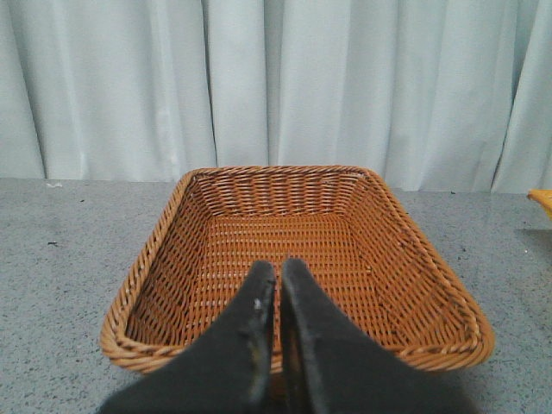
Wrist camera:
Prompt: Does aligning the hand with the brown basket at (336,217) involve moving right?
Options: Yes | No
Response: Yes

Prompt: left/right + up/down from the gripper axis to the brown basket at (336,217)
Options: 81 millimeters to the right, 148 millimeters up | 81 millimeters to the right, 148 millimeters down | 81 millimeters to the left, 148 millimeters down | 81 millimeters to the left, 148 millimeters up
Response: 81 millimeters to the right, 148 millimeters down

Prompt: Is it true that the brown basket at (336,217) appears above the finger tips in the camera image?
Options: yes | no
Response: yes

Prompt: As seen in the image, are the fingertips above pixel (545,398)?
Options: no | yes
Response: yes

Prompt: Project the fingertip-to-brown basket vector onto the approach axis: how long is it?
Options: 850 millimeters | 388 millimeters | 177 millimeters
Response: 388 millimeters

